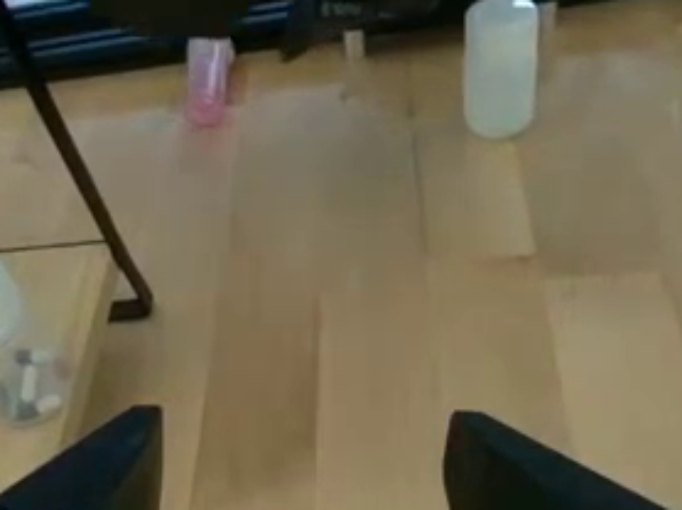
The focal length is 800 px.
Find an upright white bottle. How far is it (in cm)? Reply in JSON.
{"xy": [499, 62], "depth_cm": 36.2}
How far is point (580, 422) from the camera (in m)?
0.288
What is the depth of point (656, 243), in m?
0.330
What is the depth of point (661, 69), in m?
0.398
